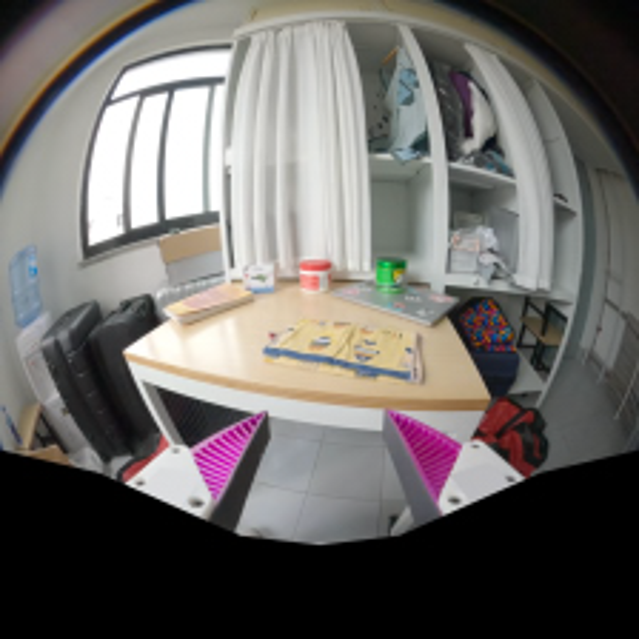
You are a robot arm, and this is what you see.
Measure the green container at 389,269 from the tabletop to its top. 100 millimetres
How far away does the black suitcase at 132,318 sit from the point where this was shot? 796 millimetres
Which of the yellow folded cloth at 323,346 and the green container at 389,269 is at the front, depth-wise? The yellow folded cloth
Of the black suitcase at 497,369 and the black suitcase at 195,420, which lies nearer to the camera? The black suitcase at 497,369
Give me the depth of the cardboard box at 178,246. 976 millimetres
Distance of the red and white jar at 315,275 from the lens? 726 millimetres
